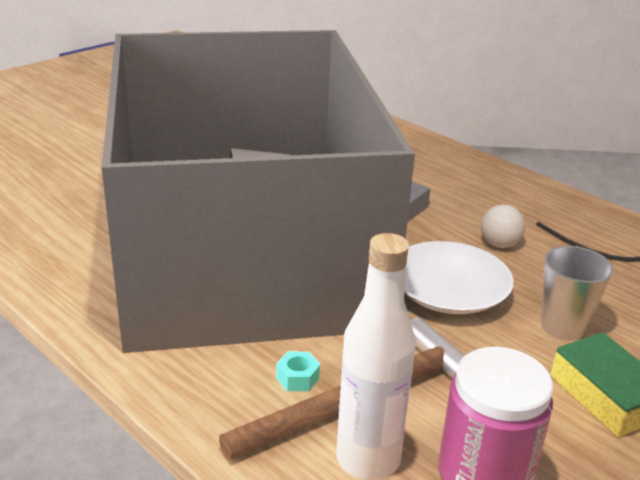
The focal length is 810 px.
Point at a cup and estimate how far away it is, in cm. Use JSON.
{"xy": [570, 295], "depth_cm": 87.0}
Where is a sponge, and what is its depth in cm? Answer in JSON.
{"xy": [602, 380], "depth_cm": 79.4}
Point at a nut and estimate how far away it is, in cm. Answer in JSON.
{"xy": [301, 377], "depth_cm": 81.1}
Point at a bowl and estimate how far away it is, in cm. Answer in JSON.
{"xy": [455, 277], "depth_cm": 100.2}
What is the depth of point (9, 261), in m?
1.001
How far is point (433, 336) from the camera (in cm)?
86.4
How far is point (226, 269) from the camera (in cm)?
82.9
